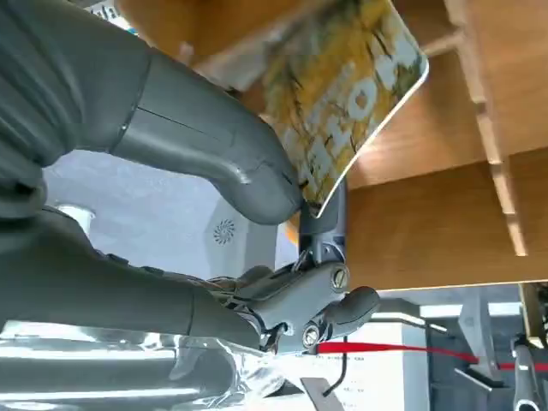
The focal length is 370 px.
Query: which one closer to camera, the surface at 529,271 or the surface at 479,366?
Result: The surface at 529,271.
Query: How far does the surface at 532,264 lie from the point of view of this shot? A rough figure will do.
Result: 16 cm.
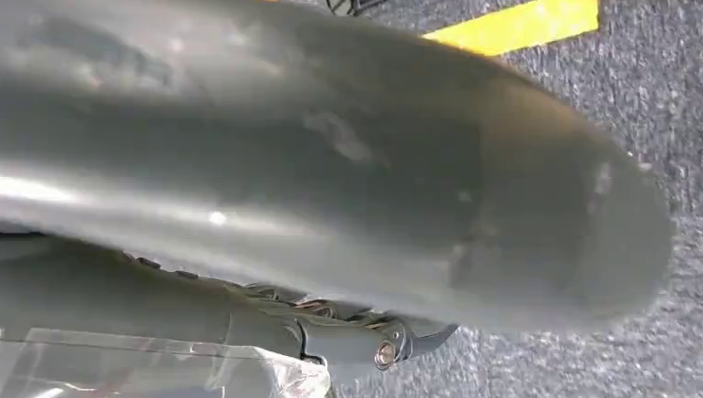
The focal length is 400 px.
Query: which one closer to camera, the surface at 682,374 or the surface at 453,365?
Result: The surface at 682,374.
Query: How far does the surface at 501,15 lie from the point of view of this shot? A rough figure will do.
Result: 57 cm.
